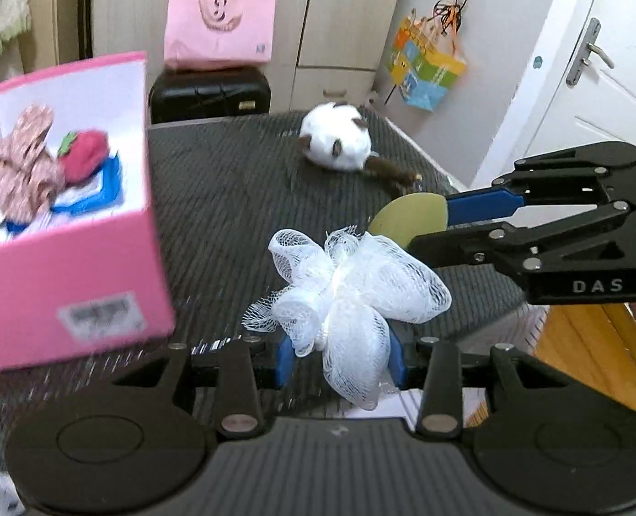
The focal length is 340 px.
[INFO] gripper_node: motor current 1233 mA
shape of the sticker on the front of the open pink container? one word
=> Rectangular
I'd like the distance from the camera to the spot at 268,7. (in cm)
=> 78.1 centimetres, roughly.
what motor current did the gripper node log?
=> 1233 mA
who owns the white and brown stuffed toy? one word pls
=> Unknown
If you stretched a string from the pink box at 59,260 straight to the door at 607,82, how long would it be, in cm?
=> Roughly 125.2 centimetres in a straight line.
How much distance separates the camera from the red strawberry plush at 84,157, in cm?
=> I'd estimate 24.5 centimetres.
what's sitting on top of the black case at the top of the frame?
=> It's a pink bag with a face printed on it.
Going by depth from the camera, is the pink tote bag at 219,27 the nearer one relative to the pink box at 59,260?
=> No
